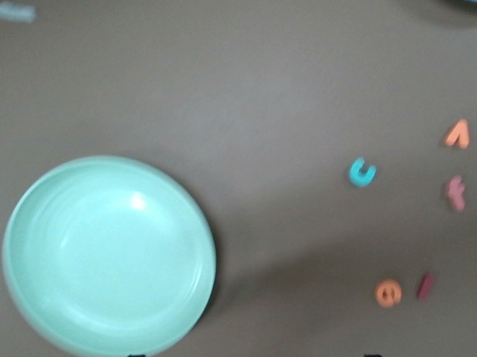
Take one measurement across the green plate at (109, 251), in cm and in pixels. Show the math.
Physical size ≈ 19.8 cm
Opposite edges: (13, 211), (205, 306)
Apparent size = √((205 - 13)² + (306 - 211)²) = 214 px
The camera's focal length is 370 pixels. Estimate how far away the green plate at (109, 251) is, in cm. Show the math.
Depth = focal length × physical size / apparent size = 370 × 19.8 / 214 = 34.2 cm
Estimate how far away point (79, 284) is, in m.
0.366
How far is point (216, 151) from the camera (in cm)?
35.7
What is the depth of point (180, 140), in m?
0.354
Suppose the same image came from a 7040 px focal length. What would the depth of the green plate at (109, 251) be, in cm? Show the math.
Depth = focal length × physical size / apparent size = 7040 × 19.8 / 214 = 651.4 cm
